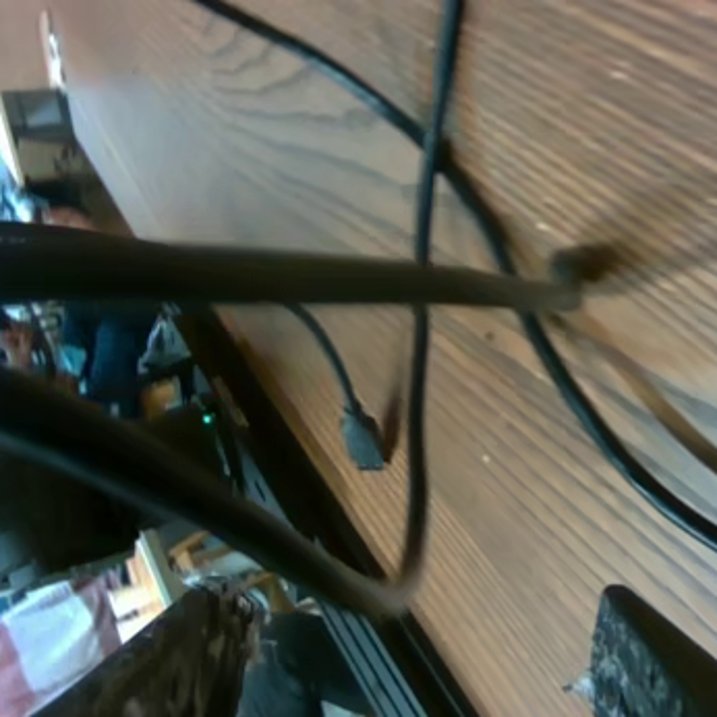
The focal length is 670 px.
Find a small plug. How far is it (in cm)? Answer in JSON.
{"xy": [361, 434], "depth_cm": 27.7}
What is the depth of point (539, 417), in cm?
19.1
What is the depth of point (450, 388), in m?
0.23
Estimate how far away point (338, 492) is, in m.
0.34
